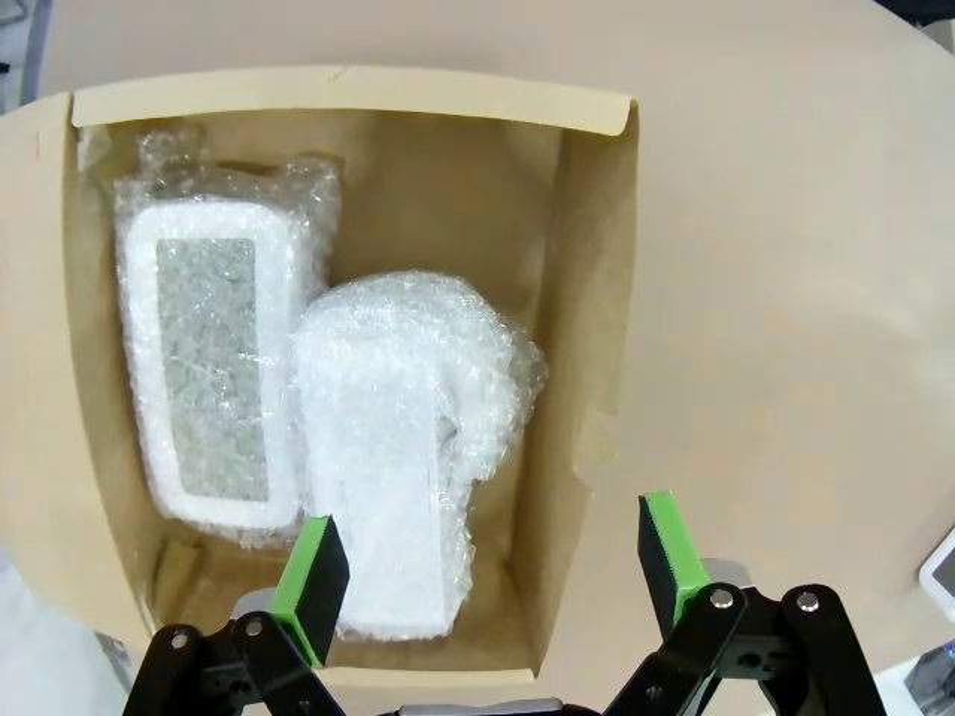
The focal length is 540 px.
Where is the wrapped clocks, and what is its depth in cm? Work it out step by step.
Location: (396, 449)
Endpoints: (306, 461), (510, 450)
Size in the image = √((510 - 306)² + (461 - 450)²) = 204 px
Real size ≈ 7.1 cm
Distance from the camera = focal length × real size / size in the image = 540 × 7.1 / 204 = 18.8 cm
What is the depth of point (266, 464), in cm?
20.2
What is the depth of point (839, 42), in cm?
21.8
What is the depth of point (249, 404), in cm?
19.4
